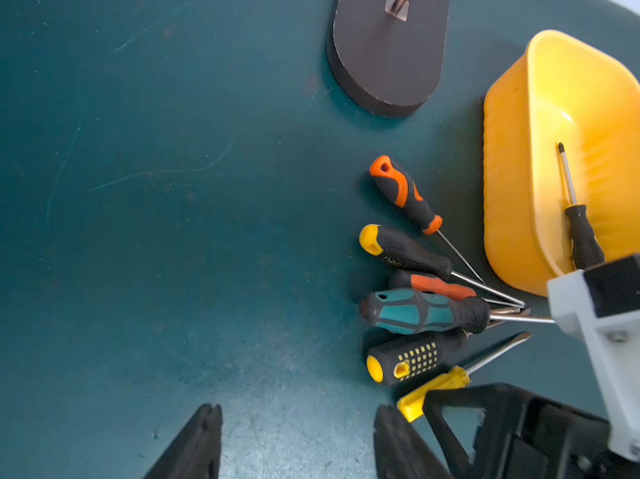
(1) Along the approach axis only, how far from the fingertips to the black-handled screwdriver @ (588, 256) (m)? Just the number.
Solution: 0.214
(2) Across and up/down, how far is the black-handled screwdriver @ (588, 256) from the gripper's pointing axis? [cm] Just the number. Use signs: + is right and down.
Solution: (+29.3, +5.5)
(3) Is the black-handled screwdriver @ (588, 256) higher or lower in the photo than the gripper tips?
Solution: higher
